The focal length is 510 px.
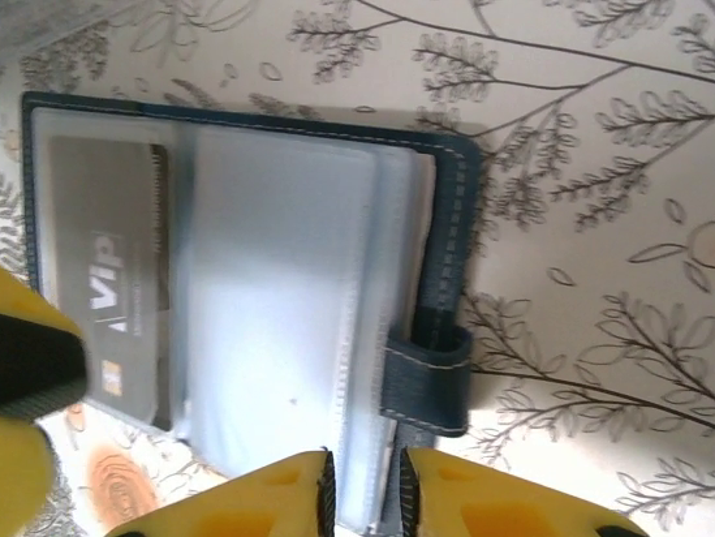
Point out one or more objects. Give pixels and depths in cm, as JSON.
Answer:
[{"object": "grey card", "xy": [111, 305], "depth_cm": 15.9}, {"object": "closing strap", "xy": [426, 377], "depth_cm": 10.7}, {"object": "open card holder", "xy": [280, 318], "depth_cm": 12.7}, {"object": "flowered tablecloth", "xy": [619, 162], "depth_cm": 9.7}]

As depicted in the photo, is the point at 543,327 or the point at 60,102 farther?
the point at 60,102

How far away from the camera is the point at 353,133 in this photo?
0.120m

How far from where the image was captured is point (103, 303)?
0.161 m

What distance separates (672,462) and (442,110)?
0.087 meters

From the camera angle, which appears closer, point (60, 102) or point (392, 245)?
point (392, 245)

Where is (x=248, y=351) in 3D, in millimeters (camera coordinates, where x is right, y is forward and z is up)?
(-29, 134, -22)

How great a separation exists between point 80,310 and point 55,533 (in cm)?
11.7

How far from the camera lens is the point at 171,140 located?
0.139 metres

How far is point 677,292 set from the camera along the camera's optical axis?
95 mm

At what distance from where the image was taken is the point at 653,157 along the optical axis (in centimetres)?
9.4

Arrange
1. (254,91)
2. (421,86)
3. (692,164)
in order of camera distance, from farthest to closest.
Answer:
1. (254,91)
2. (421,86)
3. (692,164)

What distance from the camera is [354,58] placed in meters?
0.120

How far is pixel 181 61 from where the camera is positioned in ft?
0.474

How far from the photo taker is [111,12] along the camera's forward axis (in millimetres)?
154

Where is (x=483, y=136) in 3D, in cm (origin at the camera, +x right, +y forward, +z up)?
(2.7, 10.8, 2.8)

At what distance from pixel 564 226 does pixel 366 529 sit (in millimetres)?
87
